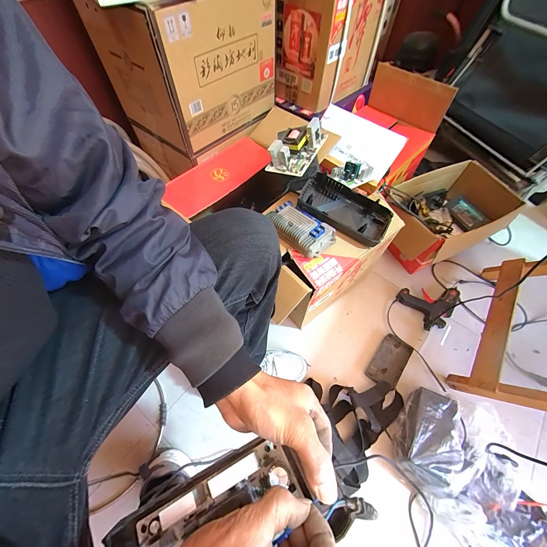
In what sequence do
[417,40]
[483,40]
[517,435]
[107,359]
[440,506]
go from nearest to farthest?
[107,359] < [440,506] < [517,435] < [483,40] < [417,40]

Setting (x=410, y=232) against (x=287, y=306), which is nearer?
(x=287, y=306)

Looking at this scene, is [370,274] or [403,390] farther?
[370,274]

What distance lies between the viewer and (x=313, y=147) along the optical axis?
0.676 metres

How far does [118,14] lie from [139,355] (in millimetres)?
727

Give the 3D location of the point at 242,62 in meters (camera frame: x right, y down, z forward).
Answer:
(-0.086, -0.594, 0.710)

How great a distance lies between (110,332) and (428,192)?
3.693 ft

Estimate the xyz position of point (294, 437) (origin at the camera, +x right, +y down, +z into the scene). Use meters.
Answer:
(0.018, 0.146, 0.225)

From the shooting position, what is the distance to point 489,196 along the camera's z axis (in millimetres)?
855

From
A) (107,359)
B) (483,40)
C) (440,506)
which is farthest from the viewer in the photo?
(483,40)

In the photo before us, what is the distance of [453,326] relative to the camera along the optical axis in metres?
0.782

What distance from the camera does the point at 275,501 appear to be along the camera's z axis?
0.197m

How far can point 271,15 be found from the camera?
2.259 ft

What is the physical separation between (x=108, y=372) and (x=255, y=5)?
88.0 cm

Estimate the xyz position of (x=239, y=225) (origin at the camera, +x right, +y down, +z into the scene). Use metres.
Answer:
(-0.045, -0.063, 0.334)

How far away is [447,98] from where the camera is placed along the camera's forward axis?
764 mm

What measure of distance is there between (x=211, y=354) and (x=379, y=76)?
1105 mm

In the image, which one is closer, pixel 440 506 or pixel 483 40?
pixel 440 506

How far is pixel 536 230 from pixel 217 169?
1.127 meters

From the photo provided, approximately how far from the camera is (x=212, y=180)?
2.544 feet

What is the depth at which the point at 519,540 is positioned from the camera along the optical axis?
0.510 m

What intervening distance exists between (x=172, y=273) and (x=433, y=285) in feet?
2.891

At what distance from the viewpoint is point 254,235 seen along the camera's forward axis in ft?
1.096
